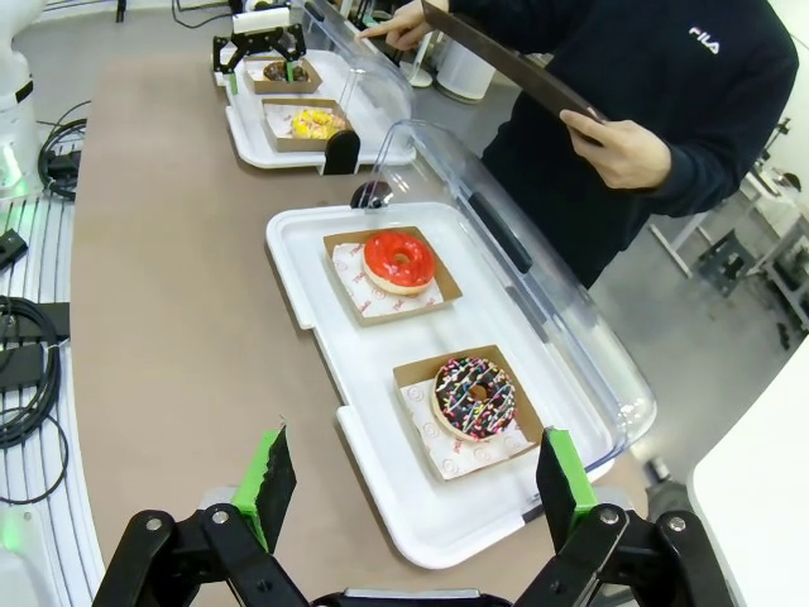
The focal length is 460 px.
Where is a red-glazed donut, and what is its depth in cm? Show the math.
Position in the image: (397, 262)
Edges: (364, 263), (434, 263)
Size in pixels = 434 - 364 = 70 px
Actual size ≈ 8.9 cm
Depth = focal length × actual size / size in pixels = 460 × 8.9 / 70 = 58.5 cm
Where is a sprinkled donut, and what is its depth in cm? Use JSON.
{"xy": [473, 395], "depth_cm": 47.3}
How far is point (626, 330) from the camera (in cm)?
221.1
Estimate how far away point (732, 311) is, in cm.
281.6
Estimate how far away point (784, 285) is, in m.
3.234
